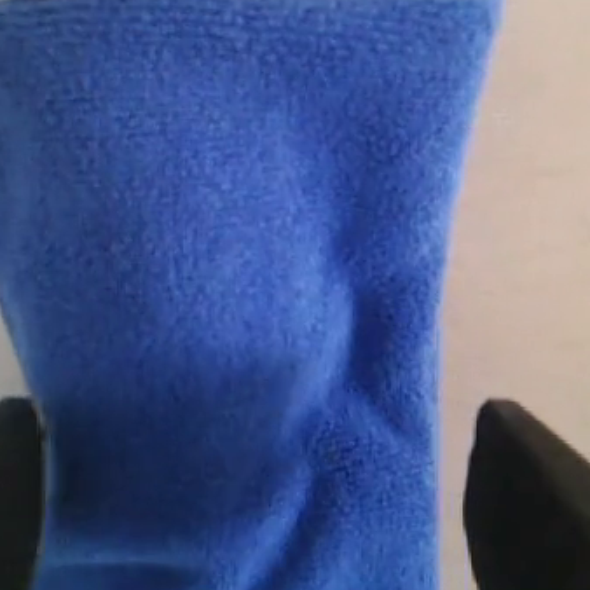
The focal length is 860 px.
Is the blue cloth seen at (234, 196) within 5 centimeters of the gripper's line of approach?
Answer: yes
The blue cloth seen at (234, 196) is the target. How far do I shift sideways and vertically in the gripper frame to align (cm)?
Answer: Left by 0.4 centimeters, up by 3.4 centimeters.
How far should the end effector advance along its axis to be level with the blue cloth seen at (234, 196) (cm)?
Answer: About 1.3 centimeters.
